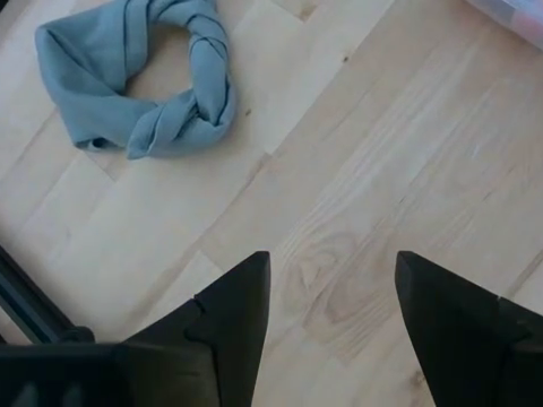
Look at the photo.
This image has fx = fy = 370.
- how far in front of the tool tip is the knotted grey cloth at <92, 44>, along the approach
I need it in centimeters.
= 21.5
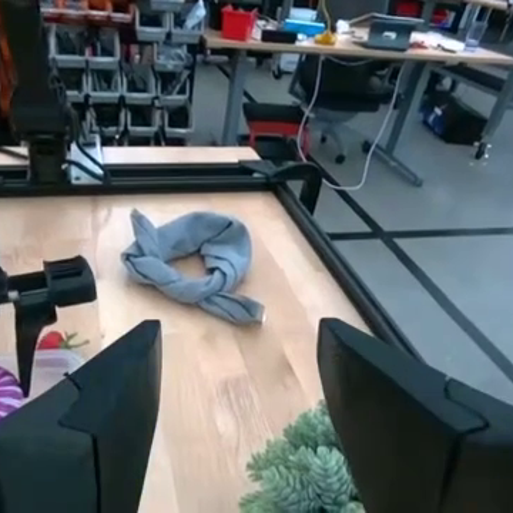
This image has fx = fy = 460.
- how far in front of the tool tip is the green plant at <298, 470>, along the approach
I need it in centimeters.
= 10.1
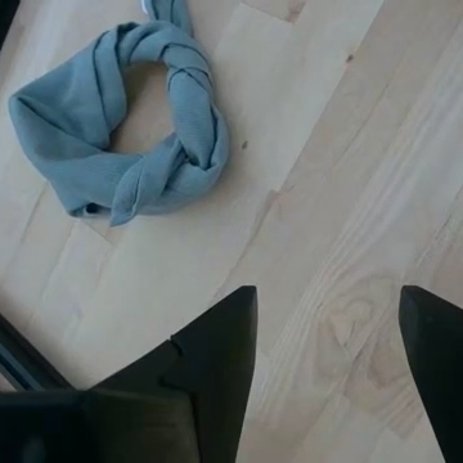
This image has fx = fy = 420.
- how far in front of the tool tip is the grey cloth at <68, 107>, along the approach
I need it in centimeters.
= 21.0
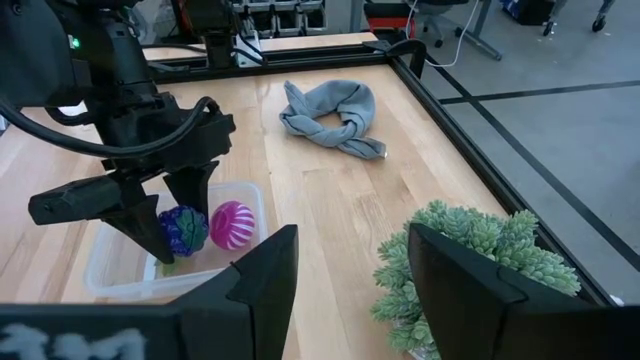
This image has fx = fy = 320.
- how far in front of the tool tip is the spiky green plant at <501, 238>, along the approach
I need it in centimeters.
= 11.6
